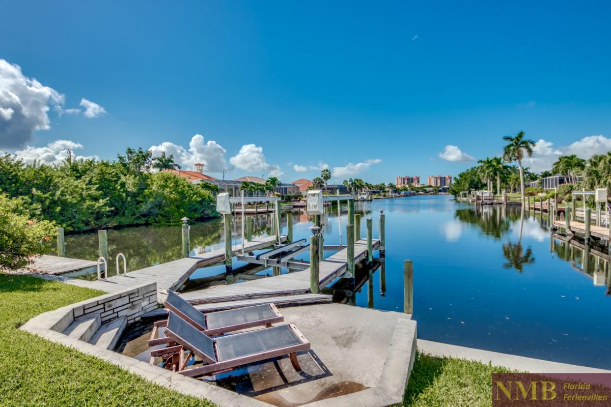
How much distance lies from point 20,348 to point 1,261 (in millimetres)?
6066

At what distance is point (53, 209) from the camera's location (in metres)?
24.0

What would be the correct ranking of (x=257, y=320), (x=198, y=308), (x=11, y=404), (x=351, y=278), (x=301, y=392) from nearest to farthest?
(x=11, y=404) → (x=301, y=392) → (x=257, y=320) → (x=198, y=308) → (x=351, y=278)

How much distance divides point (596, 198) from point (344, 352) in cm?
2165

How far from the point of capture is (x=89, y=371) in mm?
3244

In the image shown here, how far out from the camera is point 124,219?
1211 inches

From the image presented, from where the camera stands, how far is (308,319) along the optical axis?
6113mm

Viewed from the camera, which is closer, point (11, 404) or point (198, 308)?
point (11, 404)

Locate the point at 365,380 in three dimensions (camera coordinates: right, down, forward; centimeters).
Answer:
(80, 236, 404)

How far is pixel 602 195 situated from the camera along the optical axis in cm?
1806

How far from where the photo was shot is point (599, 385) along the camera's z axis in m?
3.69

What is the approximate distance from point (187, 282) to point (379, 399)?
32.9 ft

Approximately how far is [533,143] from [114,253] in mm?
62475

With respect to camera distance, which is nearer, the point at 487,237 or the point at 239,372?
the point at 239,372

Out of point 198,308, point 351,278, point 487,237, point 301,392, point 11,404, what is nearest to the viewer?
point 11,404

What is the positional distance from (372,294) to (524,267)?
7454 mm

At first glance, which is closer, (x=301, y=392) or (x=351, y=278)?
(x=301, y=392)

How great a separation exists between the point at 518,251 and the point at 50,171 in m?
34.5

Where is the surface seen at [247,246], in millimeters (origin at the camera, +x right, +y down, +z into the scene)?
(-2807, 2071, 14633)

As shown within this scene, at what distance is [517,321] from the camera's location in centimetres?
783

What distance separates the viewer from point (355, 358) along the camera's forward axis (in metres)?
4.58

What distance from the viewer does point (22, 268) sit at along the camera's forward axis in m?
8.27

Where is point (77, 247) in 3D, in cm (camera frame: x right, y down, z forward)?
(-1492, 288, 1991)
